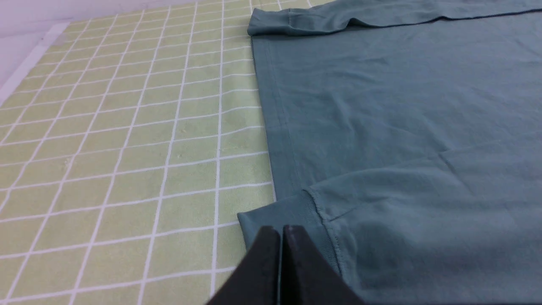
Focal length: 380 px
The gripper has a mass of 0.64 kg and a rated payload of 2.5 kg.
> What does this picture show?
A dark blue-grey piece of fabric, partly folded over, lies on a pale surface with a grid pattern, with a black gripper at the bottom edge.
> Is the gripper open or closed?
Closed, or nearly so
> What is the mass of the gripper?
The gripper has a mass of 0.64 kg.
> Tell me the distance between the spot at column 279, row 212 and point column 399, row 40. (Unit: cm)
31.1 cm
> From the viewpoint of this shot, is the spot at column 279, row 212 under 60 cm away? Write 1 for yes and 0 for no.
1
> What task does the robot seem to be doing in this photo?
It seems to be handling or folding a piece of dark fabric.
